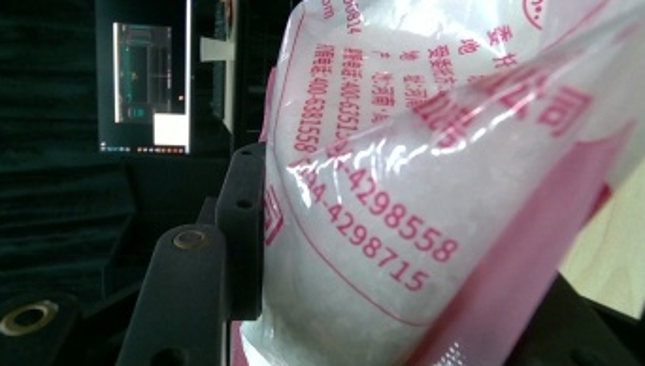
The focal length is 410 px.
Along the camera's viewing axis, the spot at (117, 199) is 2.099 metres out.
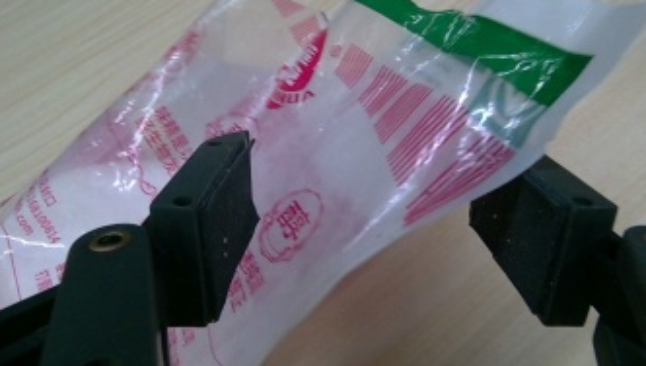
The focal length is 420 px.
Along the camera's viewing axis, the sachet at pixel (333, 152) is 0.109 metres out.
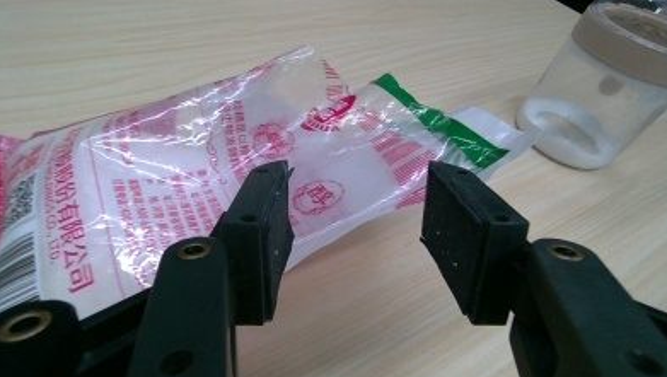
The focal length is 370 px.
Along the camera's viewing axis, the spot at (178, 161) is 0.150 metres out.
